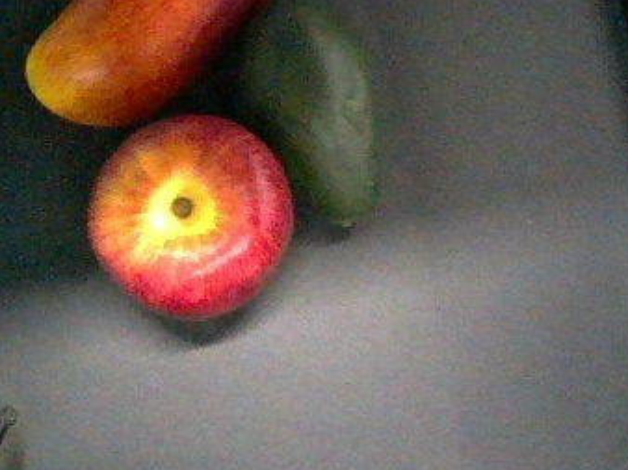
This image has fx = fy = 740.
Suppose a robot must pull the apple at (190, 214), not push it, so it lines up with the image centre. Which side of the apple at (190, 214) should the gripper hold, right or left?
Right.
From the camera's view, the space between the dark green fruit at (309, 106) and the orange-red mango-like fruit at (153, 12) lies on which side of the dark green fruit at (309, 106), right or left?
Left.
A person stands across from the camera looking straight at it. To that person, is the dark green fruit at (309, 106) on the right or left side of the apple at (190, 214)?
Left.
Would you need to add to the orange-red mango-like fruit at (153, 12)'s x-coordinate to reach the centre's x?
Yes.
